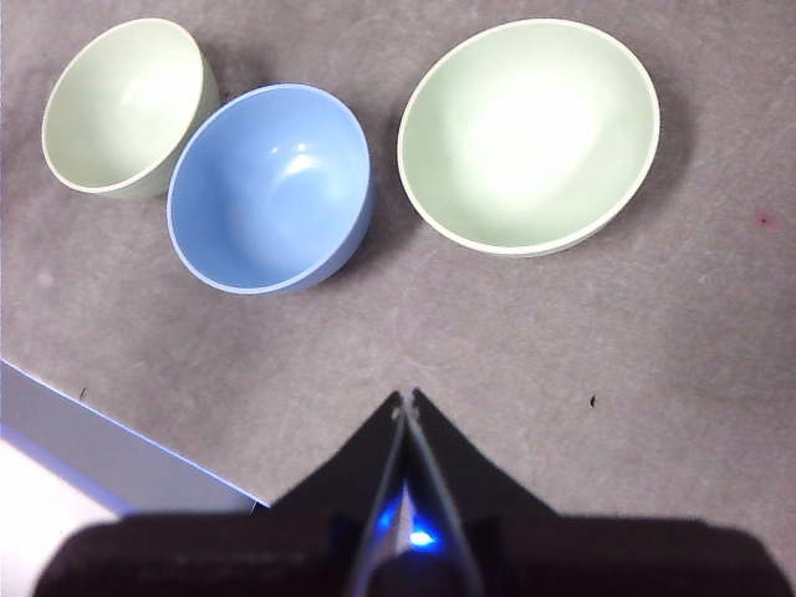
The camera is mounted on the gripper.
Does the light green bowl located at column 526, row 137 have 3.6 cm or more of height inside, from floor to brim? yes
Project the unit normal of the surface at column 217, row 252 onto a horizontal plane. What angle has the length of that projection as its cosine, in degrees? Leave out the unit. 29
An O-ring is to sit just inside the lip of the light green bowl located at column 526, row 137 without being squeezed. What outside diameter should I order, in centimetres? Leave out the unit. 13.2
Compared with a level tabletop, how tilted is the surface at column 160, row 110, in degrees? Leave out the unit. 17
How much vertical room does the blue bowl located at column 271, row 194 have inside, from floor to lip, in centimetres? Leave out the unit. 5.2
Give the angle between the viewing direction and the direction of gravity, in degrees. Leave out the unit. 23
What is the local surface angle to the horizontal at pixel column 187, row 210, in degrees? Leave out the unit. 60
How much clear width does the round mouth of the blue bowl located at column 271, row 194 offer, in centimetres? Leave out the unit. 13.1
